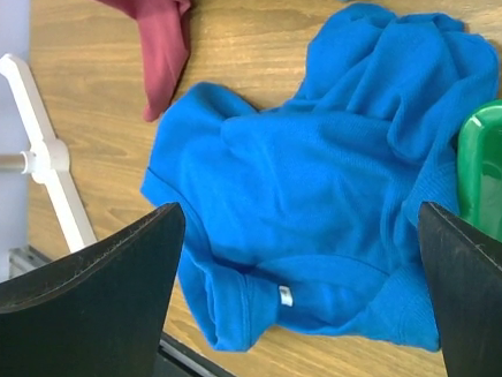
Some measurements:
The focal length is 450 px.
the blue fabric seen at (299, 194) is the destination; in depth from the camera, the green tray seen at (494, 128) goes farther
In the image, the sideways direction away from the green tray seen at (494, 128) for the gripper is left.
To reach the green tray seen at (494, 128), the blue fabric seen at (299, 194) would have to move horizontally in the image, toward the right.
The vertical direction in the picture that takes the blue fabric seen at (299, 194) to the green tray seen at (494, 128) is up.
